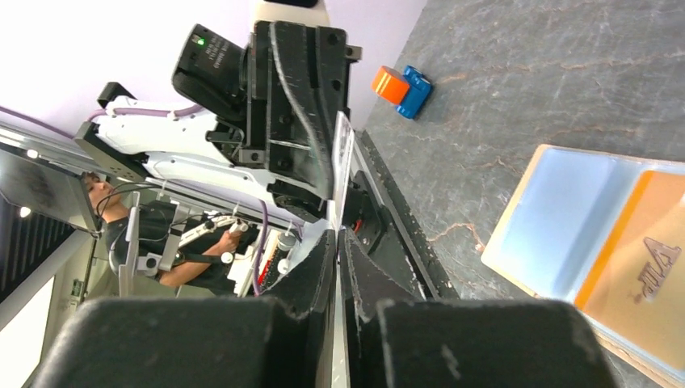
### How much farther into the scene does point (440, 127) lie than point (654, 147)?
~9.4 inches

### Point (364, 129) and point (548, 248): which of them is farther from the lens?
point (364, 129)

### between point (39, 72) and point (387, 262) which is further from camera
point (39, 72)

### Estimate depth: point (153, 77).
~26.8 inches

